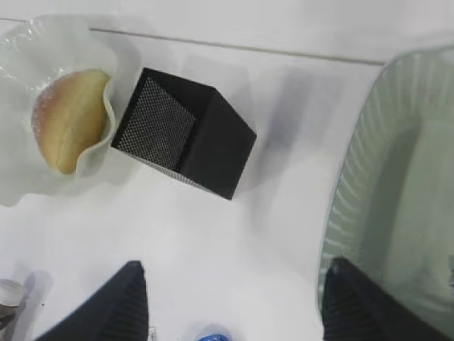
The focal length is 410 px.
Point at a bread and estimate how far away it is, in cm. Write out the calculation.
Pixel: (68, 121)
Edge pixels: (65, 173), (72, 74)
Apparent span = sqrt((72 - 65)**2 + (173 - 74)**2) = 99 px
Real span ~ 10.6 cm
Depth = focal length * real span / apparent span = 410 * 10.6 / 99 = 43.9 cm
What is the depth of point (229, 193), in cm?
39.9
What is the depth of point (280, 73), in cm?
41.7
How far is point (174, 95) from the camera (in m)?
0.371
